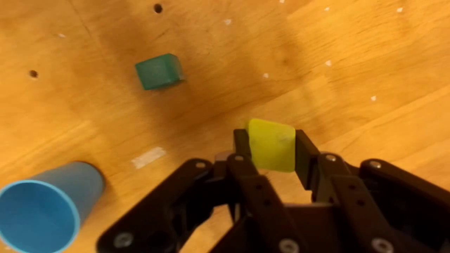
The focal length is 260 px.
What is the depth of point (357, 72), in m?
0.300
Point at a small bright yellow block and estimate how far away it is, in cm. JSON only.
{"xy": [271, 134], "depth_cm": 16.3}
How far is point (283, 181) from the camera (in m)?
0.321
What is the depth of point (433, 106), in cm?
30.8
